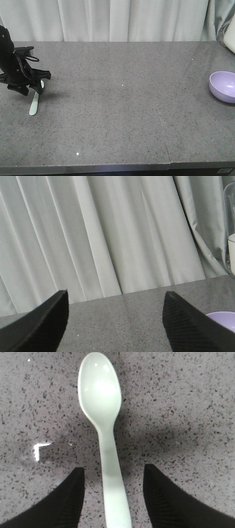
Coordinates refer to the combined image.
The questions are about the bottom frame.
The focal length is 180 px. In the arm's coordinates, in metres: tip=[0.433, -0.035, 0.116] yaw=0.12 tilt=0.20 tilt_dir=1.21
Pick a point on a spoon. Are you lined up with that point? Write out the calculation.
Spoon: pixel (101, 392)
Going straight down, the gripper lands at: (110, 463)
Gap right in the picture ≈ -0.007 m
Gap up in the picture ≈ 0.056 m
Picture right, in the arm's axes = (cos(yaw), sin(yaw)) = (cos(0.12), sin(0.12)) = (0.993, 0.120)
Picture up, in the arm's axes = (-sin(yaw), cos(yaw)) = (-0.120, 0.993)
Move = gap right × picture right + gap up × picture up = -0.007 × (0.993, 0.120) + 0.056 × (-0.120, 0.993) = (-0.014, 0.055) m
Goal = tip + move = (0.433, -0.035) + (-0.014, 0.055) = (0.419, 0.020) m
Distance to move = √((-0.014)² + 0.055²) = 0.057 m
Lined up (within 0.02 m)? 0.057 ≥ 0.02, so no
